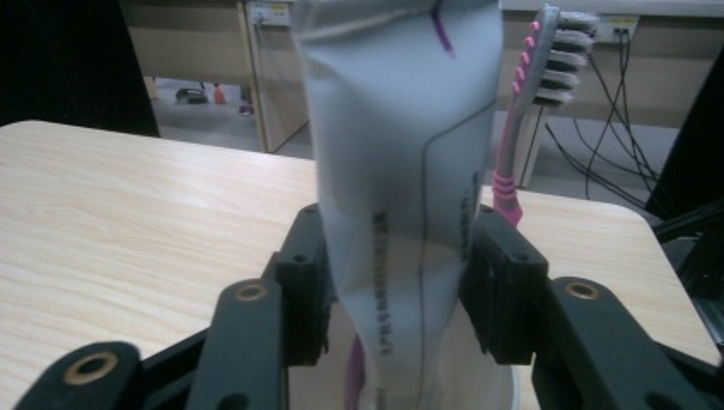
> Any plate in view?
no
> Camera-to-tube range? Answer in centimetres.
4.5 cm
